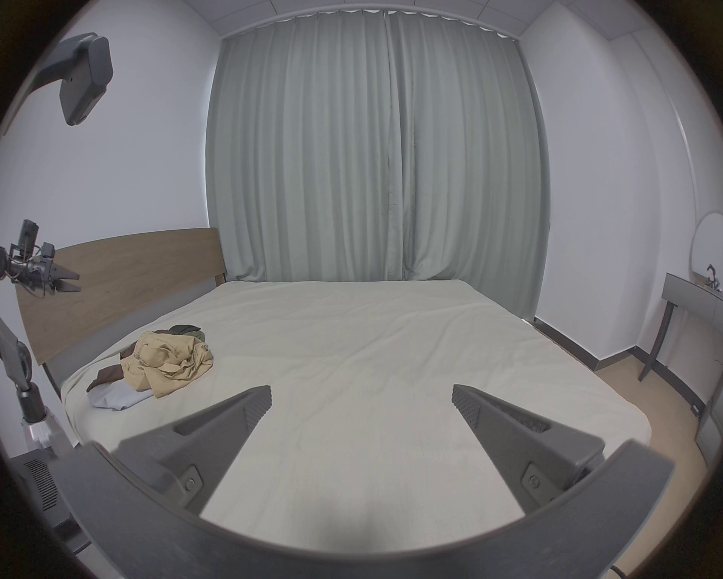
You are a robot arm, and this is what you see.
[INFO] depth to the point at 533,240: 48.7 in
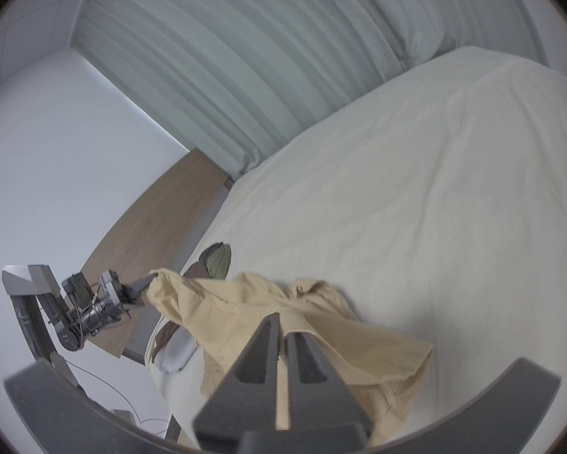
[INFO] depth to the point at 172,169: 43.2 in
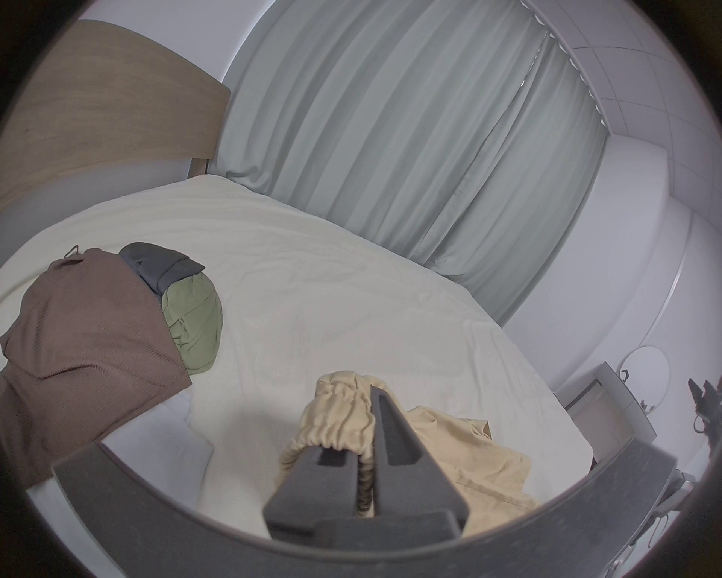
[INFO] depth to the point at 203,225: 16.4 in
